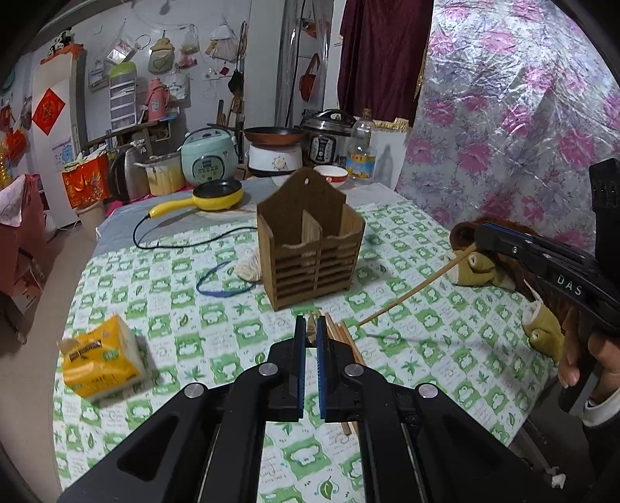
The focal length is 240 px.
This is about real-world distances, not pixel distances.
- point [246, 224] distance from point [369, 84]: 86.8 centimetres.
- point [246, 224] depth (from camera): 55.8 centimetres.
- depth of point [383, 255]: 49.9 centimetres.
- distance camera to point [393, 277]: 44.9 centimetres.
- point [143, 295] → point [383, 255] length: 48.6 centimetres.
